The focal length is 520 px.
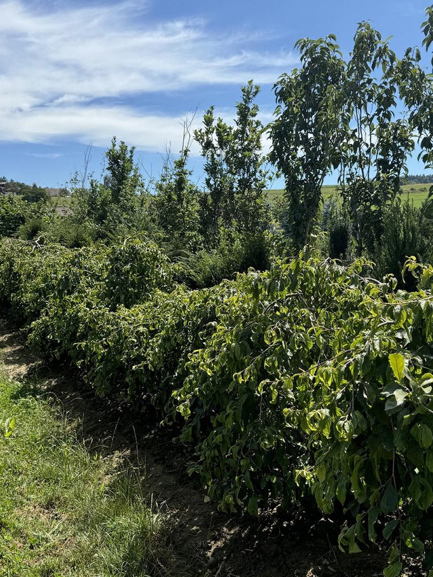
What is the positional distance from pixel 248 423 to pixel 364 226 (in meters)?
6.28

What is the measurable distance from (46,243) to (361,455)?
13948mm

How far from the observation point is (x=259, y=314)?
300 centimetres

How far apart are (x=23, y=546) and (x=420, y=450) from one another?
8.86 ft

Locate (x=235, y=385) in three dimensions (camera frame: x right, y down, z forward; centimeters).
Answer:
(11, 56, 300)

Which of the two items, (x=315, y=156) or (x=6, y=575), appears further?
(x=315, y=156)

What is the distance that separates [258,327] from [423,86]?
719 centimetres

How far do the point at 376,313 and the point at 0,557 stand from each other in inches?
108

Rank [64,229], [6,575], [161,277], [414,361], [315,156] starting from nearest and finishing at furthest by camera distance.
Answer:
[414,361]
[6,575]
[161,277]
[315,156]
[64,229]

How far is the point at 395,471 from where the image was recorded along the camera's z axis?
1927mm

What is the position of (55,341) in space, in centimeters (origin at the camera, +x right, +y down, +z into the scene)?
(-251, 85, 832)

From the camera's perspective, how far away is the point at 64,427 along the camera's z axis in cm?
533

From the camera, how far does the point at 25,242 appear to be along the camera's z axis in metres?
15.0

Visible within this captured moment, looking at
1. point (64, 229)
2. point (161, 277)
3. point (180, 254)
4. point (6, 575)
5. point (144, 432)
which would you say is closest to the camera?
point (6, 575)

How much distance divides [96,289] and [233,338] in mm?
4588

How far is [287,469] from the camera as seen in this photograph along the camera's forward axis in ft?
9.47

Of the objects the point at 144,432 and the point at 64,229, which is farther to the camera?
the point at 64,229

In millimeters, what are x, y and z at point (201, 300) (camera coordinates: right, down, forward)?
(-119, 102, 4234)

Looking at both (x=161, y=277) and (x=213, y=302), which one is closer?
(x=213, y=302)

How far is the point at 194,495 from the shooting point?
3.76 m

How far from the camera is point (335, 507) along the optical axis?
312cm

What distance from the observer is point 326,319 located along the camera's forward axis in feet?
9.72

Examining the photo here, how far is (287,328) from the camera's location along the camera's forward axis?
2873 millimetres
